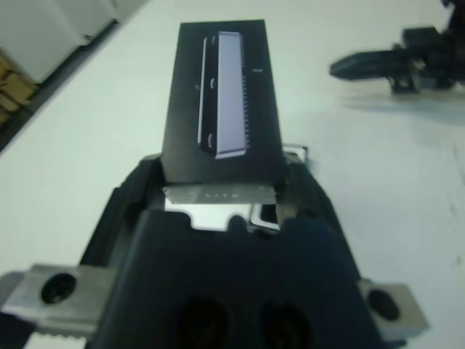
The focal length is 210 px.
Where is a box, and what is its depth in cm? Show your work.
Position in the image: (221, 141)
Opposite edges: (168, 114), (276, 109)
Span in the image = sqrt((276 - 168)^2 + (114 - 109)^2) = 108 px
True span: about 5.3 cm
Depth = focal length * true span / span in the image = 210 * 5.3 / 108 = 10.3 cm
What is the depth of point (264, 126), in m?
0.10
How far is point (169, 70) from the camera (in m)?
0.44
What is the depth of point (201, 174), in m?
0.09
